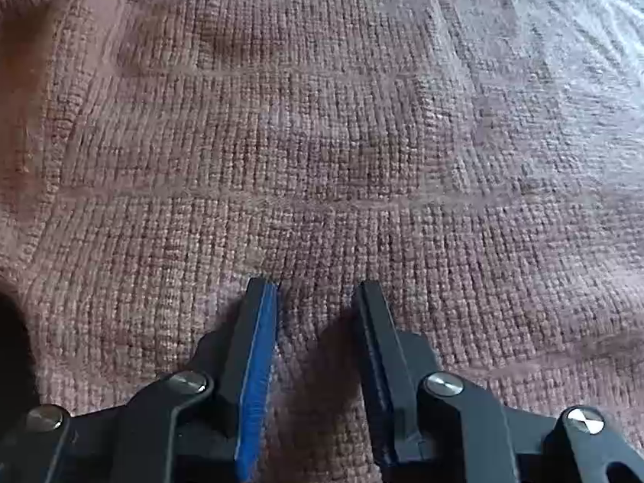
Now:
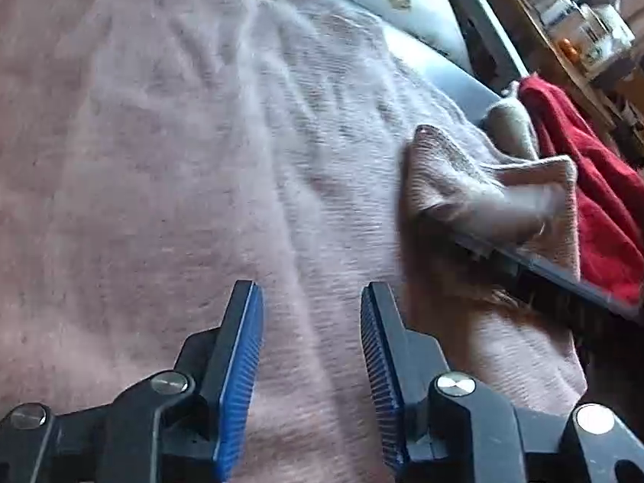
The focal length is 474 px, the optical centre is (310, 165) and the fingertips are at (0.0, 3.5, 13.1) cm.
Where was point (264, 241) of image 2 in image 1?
out of view
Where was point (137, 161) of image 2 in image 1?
[612, 135]
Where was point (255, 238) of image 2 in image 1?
out of view
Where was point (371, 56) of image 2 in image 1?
out of view
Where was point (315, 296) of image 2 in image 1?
out of view
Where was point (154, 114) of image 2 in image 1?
[604, 99]
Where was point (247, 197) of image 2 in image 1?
out of view
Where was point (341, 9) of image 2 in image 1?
out of view
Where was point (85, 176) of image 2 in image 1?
[586, 149]
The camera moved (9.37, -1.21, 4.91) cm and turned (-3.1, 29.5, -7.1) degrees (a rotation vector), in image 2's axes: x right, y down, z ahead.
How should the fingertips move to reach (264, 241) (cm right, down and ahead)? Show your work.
Same point in image 1: out of view, so can't triangulate
Depth by eye ≈ 18.6 cm
Right of the camera = (x - centre x) × depth / focal length = (264 - 310) × 18.6 / 474 = -1.8 cm
Down from the camera = (y - centre y) × depth / focal length = (241 - 165) × 18.6 / 474 = 3.0 cm
Offset = (right, down, depth) - fingertips = (-1.8, 3.0, 18.6) - (0.0, 3.5, 13.1) = (-1.8, -0.5, 5.5) cm
Between the fingers? no
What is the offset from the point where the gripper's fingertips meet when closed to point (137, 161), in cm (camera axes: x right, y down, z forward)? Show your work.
Same point in image 1: (612, 135)
Lens distortion: too large to triangulate
Depth by eye ≈ 16.7 cm
Right of the camera ≈ -6.4 cm
Down from the camera ≈ -0.2 cm
Offset = (right, down, depth) - fingertips = (-6.4, -0.2, 16.7) - (0.0, 3.5, 13.1) = (-6.4, -3.7, 3.6) cm
Between the fingers? no
